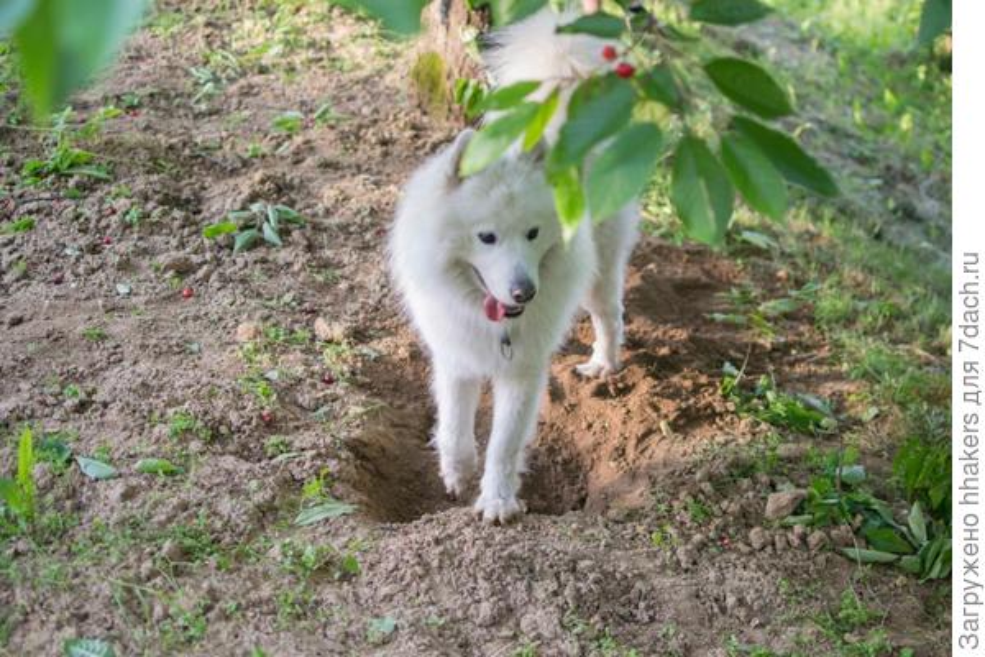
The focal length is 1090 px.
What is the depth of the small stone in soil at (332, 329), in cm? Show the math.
Opposite edges: (313, 325), (346, 336)
True span: about 14.7 cm
Apparent span = sqrt((346 - 313)^2 + (336 - 325)^2) = 35 px
Depth = focal length * true span / apparent span = 1090 * 14.7 / 35 = 457.8 cm
